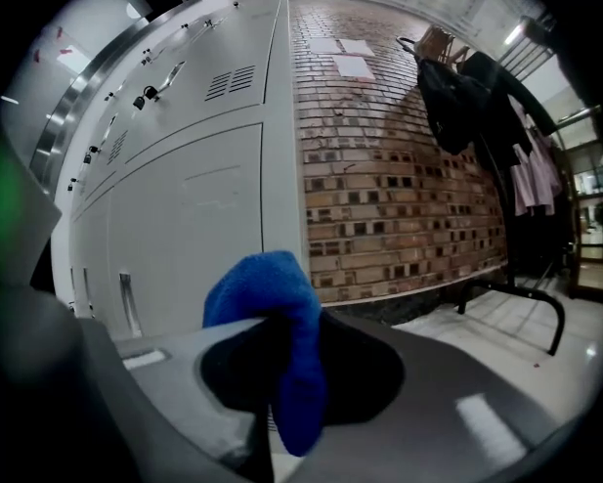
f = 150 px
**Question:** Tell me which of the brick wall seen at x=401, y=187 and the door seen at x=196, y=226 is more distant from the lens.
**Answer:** the brick wall

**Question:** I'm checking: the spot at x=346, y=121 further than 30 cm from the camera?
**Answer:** yes

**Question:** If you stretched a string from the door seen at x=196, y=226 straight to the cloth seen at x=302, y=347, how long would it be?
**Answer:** 13.6 cm

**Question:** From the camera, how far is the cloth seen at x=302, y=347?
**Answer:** 9.1 cm

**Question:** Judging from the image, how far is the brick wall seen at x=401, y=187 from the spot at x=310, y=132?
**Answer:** 45.2 cm

